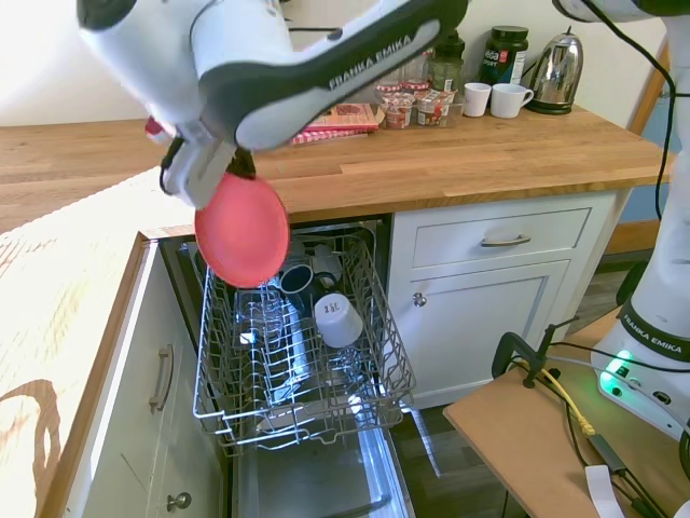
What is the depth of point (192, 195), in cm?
55.0
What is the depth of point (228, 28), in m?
0.379
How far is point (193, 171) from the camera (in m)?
0.533
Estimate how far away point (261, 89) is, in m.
0.363
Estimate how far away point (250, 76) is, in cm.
36.4
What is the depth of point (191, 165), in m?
0.526
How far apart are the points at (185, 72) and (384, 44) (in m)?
0.199
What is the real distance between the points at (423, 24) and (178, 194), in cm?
35.5
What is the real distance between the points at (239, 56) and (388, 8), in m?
0.132
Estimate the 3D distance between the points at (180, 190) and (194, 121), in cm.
9.5
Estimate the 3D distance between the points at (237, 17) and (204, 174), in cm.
22.1
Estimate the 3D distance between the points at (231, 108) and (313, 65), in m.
0.079
